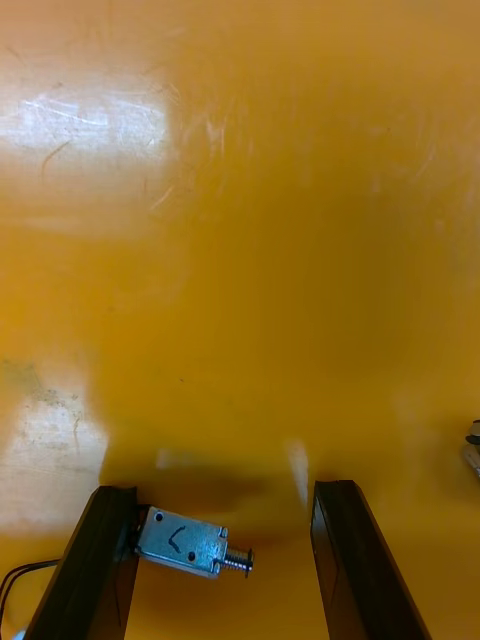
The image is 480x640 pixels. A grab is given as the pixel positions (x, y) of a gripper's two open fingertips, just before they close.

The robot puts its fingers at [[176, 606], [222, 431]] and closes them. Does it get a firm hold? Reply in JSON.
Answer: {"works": true}

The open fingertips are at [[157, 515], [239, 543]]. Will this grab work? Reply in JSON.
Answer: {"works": false, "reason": "too_narrow"}

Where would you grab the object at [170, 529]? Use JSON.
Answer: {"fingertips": [[83, 476], [301, 576]]}

